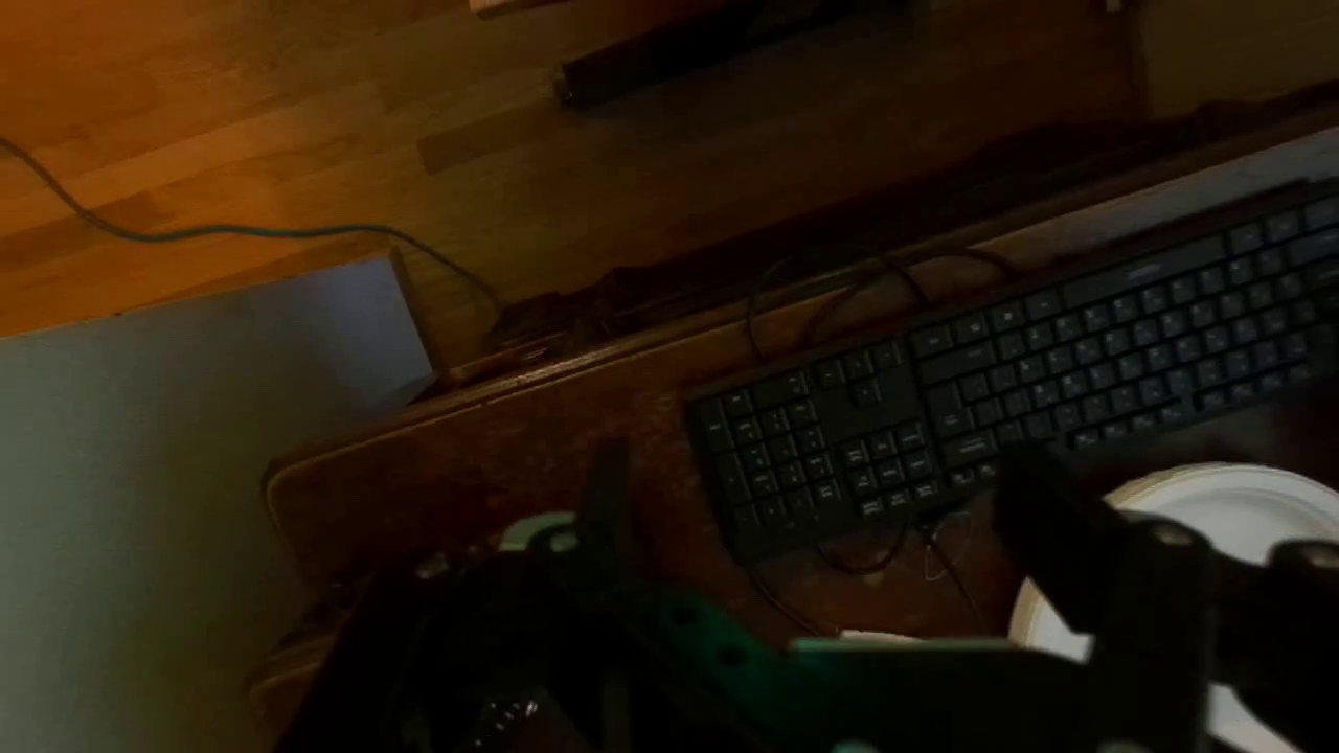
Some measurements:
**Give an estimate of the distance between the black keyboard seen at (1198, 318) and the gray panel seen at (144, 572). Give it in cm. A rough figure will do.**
79 centimetres

